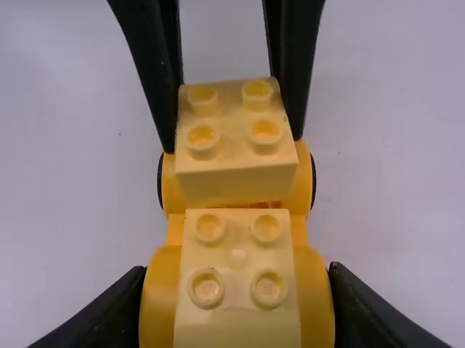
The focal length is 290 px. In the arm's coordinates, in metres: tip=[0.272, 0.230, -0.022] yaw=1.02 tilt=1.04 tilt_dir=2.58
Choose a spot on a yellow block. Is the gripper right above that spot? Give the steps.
Yellow block: pixel (236, 175)
Going straight down, the gripper lands at: (235, 281)
Error right in the image: about 0.001 m
Error up in the image: about 0.021 m
Image right, in the arm's axes = (cos(yaw), sin(yaw)) = (cos(1.02), sin(1.02)) = (0.523, 0.852)
Image up, in the arm's axes = (-sin(yaw), cos(yaw)) = (-0.852, 0.523)
Move = error right * image right + error up * image up = 0.001 * (0.523, 0.852) + 0.021 * (-0.852, 0.523) = (-0.017, 0.012) m
Target = tip + move = (0.272, 0.230) + (-0.017, 0.012) = (0.255, 0.242) m
Distance to move = sqrt((-0.017)^2 + 0.012^2) = 0.021 m
Lined up (within 0.02 m)? 0.021 >= 0.02, so no
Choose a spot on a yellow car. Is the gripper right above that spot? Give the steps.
Yellow car: pixel (239, 326)
Going straight down, the gripper lands at: (235, 281)
Error right in the image: about 0.001 m
Error up in the image: about -0.016 m
Image right, in the arm's axes = (cos(yaw), sin(yaw)) = (cos(1.02), sin(1.02)) = (0.523, 0.852)
Image up, in the arm's axes = (-sin(yaw), cos(yaw)) = (-0.852, 0.523)
Move = error right * image right + error up * image up = 0.001 * (0.523, 0.852) + (-0.016) * (-0.852, 0.523) = (0.014, -0.008) m
Target = tip + move = (0.272, 0.230) + (0.014, -0.008) = (0.286, 0.222) m
Distance to move = sqrt(0.014^2 + (-0.008)^2) = 0.016 m
Lined up (within 0.02 m)? 0.016 < 0.02, so yes
